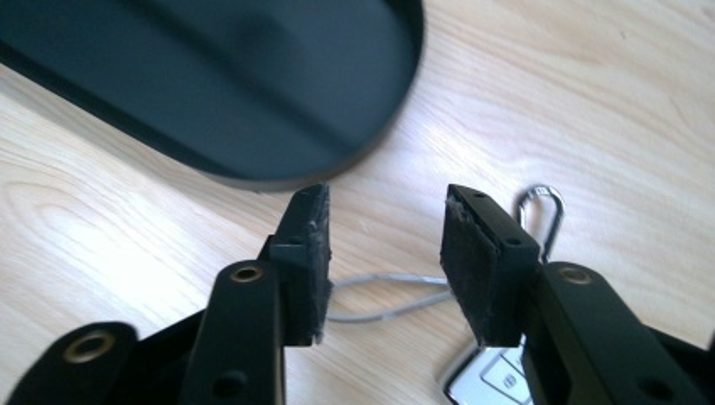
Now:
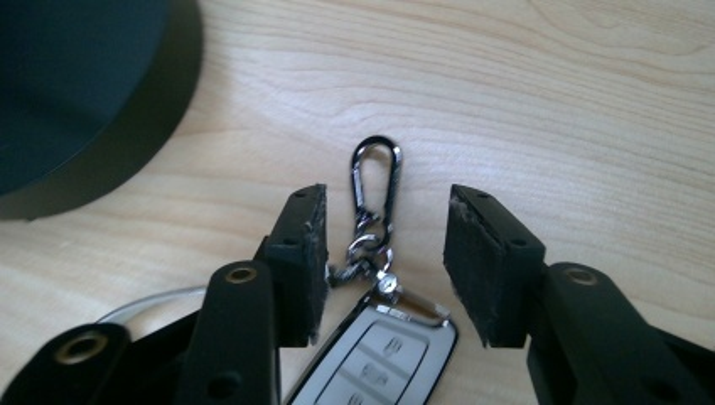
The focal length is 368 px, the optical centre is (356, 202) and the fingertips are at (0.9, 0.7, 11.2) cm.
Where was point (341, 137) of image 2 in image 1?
[510, 179]
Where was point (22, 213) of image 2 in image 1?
[255, 187]
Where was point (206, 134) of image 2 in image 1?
[406, 152]
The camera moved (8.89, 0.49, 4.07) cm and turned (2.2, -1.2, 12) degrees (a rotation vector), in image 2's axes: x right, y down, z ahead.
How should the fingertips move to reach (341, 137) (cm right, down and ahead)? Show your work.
Match in image 1: (510, 179)
Lens distortion: small
Corrected for the turn = (510, 179) rotated by (-2.2, 1.2, -12) degrees = (512, 160)
Parallax in x = 512 - 341 = 171 px
Pixels from centre = 512 - 356 = 156 px
Depth = (focal length · move right - pixels from centre · move ahead) / parallax = (368 · 8.89 - 156 · 4.07) / 171 = (3271.52 - 634.92) / 171 = 2636.6 / 171 = 15.4 cm
Right of the camera = (x - centre x) · depth / focal length = (341 - 356) · 15.4 / 368 = -0.6 cm
Down from the camera = (y - centre y) · depth / focal length = (137 - 202) · 15.4 / 368 = -2.7 cm
Offset = (right, down, depth) - fingertips = (-0.6, -2.7, 15.4) - (0.9, 0.7, 11.2) = (-1.5, -3.4, 4.2) cm
Between the fingers? no
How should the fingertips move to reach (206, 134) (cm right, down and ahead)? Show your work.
Match in image 1: (406, 152)
Lens distortion: small
Corrected for the turn = (406, 152) rotated by (-2.2, 1.2, -12) degrees = (404, 156)
Parallax in x = 404 - 206 = 198 px
Pixels from centre = 404 - 356 = 48 px
Depth = (focal length · move right - pixels from centre · move ahead) / parallax = (368 · 8.89 - 48 · 4.07) / 198 = (3271.52 - 195.36) / 198 = 3076.16 / 198 = 15.5 cm
Right of the camera = (x - centre x) · depth / focal length = (206 - 356) · 15.5 / 368 = -6.3 cm
Down from the camera = (y - centre y) · depth / focal length = (134 - 202) · 15.5 / 368 = -2.9 cm
Offset = (right, down, depth) - fingertips = (-6.3, -2.9, 15.5) - (0.9, 0.7, 11.2) = (-7.2, -3.6, 4.3) cm
Between the fingers? no
